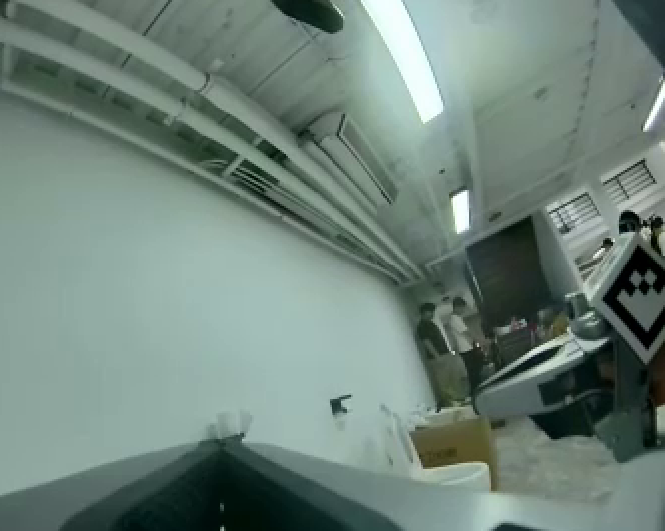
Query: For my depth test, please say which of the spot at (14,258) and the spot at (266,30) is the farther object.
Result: the spot at (266,30)
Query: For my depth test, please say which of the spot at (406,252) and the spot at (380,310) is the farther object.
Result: the spot at (406,252)
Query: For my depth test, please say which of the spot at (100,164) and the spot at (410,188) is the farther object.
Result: the spot at (410,188)
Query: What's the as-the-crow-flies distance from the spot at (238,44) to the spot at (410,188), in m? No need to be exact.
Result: 2.5 m
